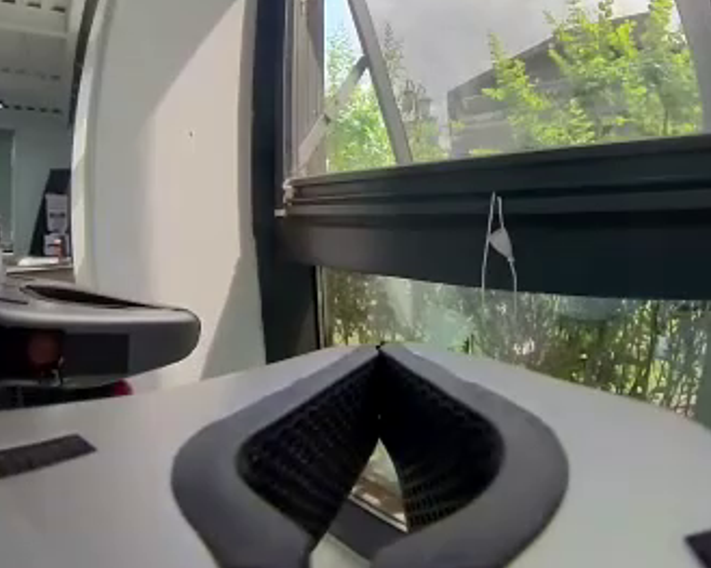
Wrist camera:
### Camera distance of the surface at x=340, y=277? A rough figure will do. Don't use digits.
Twenty-six inches

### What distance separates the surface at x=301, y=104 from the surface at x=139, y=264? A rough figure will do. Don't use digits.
Fourteen inches

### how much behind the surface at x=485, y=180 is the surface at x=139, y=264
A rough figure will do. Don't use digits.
Five inches

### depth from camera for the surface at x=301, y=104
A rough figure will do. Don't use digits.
Twenty inches

